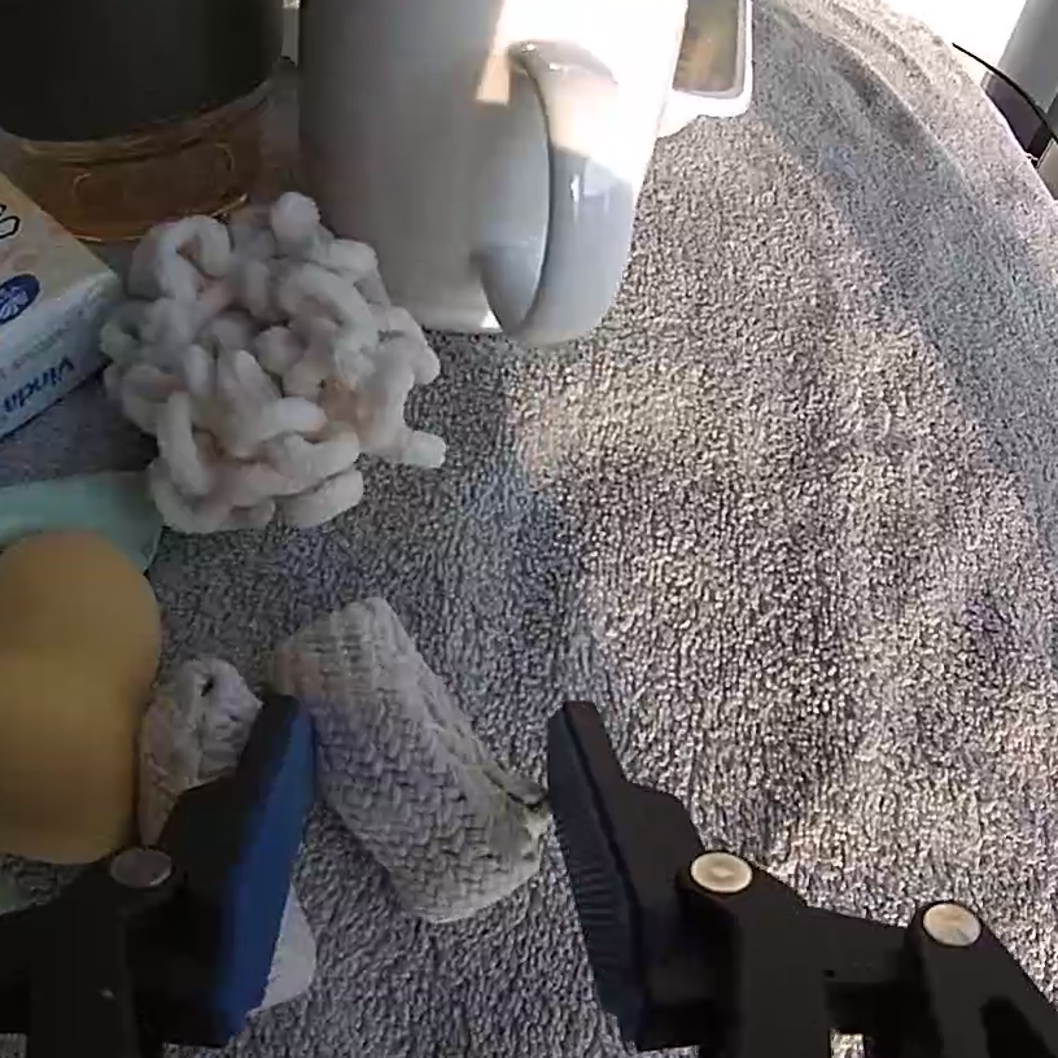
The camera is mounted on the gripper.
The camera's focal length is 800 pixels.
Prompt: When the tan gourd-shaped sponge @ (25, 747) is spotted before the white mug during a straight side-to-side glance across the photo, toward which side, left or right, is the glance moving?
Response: Right.

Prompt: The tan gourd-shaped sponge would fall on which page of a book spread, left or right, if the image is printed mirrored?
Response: Right.

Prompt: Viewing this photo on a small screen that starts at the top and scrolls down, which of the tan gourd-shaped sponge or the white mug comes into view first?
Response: The white mug.

